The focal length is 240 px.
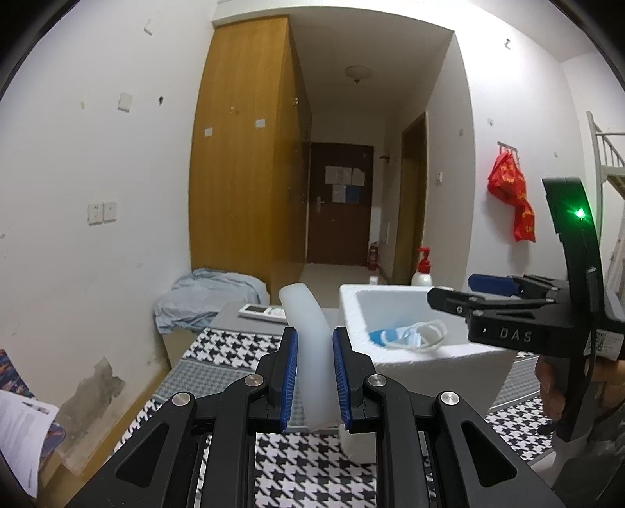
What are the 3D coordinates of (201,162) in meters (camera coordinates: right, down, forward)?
(-0.750, -0.727, 1.354)

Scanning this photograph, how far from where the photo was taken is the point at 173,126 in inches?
42.00

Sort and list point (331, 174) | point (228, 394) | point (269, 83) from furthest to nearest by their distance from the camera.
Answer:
point (331, 174) → point (269, 83) → point (228, 394)

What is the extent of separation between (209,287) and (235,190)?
628 millimetres

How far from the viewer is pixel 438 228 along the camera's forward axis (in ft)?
5.821

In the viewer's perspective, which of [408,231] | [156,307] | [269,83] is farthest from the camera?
[408,231]

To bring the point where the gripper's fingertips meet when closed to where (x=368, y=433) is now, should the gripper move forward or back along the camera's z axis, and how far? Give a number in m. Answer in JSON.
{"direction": "forward", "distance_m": 0.057}

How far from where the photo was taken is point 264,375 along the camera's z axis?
8.8 cm

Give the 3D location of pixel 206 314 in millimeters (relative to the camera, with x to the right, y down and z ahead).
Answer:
(-534, 207, 1091)

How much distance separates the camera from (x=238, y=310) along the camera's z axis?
1.980 feet

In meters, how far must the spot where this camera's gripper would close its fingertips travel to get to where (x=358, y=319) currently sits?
0.113

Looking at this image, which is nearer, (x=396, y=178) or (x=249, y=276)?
(x=249, y=276)

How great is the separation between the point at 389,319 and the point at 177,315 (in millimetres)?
1125

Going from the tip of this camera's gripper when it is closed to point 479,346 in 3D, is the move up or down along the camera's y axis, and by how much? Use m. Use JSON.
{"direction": "down", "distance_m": 0.031}

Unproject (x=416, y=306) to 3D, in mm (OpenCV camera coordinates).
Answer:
(146, 50, 321)

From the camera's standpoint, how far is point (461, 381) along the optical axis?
16.9cm

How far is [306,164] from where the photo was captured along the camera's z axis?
3289 mm

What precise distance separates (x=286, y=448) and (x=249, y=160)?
1484mm

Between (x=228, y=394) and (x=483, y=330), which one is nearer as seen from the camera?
(x=228, y=394)

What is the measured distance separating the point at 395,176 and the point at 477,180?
1907mm

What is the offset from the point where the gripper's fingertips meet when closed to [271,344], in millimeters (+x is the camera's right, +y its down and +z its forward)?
(-85, 111, 333)

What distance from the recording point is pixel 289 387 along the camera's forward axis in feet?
0.277

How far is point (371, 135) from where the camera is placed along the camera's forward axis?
348.6cm

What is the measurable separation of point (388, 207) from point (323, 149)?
1.477 m

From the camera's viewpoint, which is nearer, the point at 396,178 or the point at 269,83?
the point at 269,83

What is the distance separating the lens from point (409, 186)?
2629 millimetres

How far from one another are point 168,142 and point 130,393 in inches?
55.03
